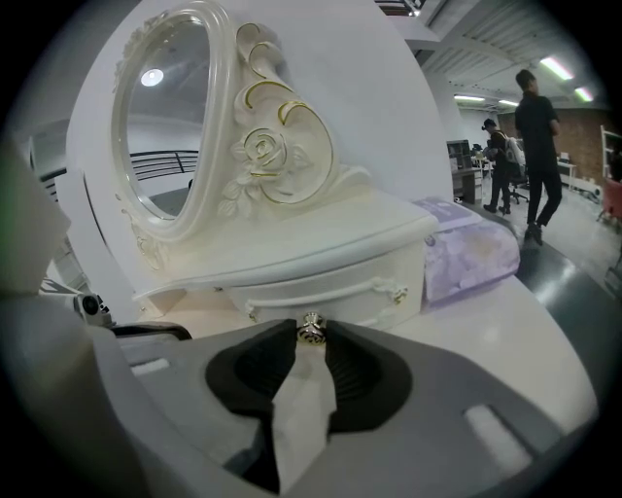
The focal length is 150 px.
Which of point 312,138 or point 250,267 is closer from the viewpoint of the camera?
point 250,267

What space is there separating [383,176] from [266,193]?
170mm

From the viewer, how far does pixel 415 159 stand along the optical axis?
0.569ft

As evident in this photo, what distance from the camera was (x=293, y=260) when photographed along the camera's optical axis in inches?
3.56

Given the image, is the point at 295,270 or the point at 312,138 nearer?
the point at 295,270

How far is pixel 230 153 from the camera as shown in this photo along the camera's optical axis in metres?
0.180

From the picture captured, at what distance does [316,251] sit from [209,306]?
0.306 metres

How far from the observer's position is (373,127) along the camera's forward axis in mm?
159

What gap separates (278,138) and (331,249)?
0.163 meters

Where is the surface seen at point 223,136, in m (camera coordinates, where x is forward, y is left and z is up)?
(0.161, 0.128, 0.163)

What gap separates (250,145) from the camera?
0.525ft

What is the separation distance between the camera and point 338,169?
17.4 centimetres

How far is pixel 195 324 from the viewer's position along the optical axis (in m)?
0.225

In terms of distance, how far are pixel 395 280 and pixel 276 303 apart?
0.318 ft

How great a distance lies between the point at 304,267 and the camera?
8.8 cm

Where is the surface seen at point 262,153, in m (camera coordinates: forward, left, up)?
(0.160, 0.061, 0.121)

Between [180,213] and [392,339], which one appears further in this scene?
[180,213]

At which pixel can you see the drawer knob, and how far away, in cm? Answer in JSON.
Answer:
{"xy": [311, 330], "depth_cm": 10.1}
